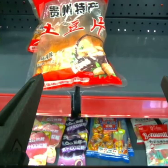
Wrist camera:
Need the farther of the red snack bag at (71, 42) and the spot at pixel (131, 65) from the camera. spot at pixel (131, 65)
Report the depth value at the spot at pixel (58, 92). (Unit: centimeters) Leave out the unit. 29.3
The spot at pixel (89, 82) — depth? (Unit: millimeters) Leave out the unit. 296
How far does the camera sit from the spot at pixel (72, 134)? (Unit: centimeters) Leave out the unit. 65.8
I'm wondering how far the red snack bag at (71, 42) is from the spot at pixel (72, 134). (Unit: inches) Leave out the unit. 18.4
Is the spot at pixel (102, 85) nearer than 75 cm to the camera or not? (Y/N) Y
